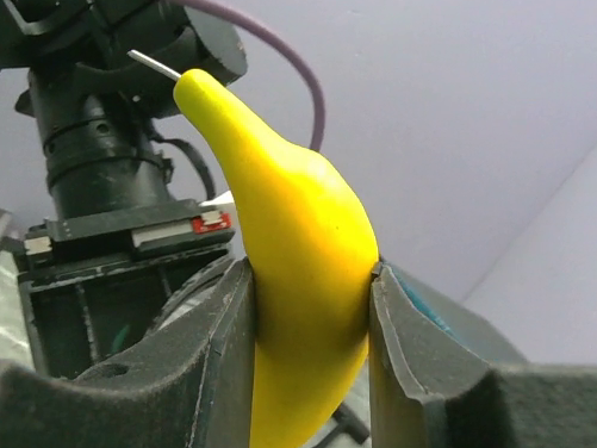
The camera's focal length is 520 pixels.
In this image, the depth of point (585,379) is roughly 32 millimeters.
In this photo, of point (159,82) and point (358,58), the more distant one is point (358,58).
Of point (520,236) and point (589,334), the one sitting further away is point (520,236).
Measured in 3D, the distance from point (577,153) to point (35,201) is 797 millimeters.
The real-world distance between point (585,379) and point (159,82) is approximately 258 millimeters.
